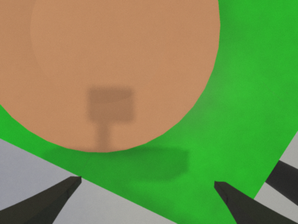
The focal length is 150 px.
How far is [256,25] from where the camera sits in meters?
0.169

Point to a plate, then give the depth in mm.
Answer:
(105, 67), 168 mm

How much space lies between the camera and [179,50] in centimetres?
16.2

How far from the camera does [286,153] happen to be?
943mm

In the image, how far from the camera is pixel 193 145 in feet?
0.601

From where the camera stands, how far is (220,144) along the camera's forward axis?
0.184 meters

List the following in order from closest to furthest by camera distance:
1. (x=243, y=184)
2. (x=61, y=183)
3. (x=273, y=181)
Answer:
(x=61, y=183)
(x=243, y=184)
(x=273, y=181)

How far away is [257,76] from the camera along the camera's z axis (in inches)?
6.90

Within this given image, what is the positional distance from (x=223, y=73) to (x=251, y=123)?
7.1 cm

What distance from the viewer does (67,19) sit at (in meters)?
0.162

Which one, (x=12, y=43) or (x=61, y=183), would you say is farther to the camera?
(x=12, y=43)

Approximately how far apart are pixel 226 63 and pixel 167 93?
81mm

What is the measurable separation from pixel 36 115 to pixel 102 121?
7.3 centimetres

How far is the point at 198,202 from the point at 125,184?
0.327 ft

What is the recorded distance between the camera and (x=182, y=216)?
0.194 m

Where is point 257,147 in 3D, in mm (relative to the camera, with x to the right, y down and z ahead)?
(138, 45, 185)

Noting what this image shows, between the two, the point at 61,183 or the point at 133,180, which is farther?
the point at 133,180

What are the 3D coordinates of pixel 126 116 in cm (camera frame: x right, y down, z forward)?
(-2.6, 0.5, 16.8)
